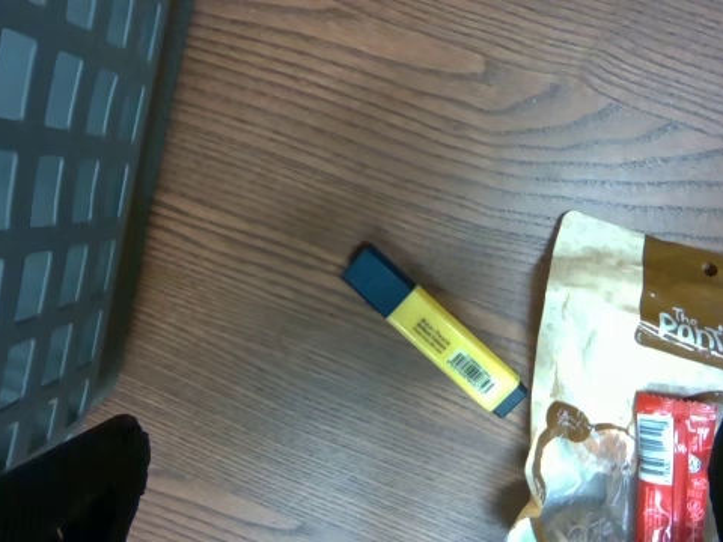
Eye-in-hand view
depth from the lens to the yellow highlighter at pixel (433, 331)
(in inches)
About 9.9 in.

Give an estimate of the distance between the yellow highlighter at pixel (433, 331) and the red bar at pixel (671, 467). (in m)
About 0.129 m.

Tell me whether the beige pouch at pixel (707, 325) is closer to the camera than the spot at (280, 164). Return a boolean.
True

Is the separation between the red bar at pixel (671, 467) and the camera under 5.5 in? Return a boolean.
False

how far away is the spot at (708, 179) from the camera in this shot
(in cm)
About 23.2 cm.

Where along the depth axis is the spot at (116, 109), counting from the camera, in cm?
About 21.4 cm.

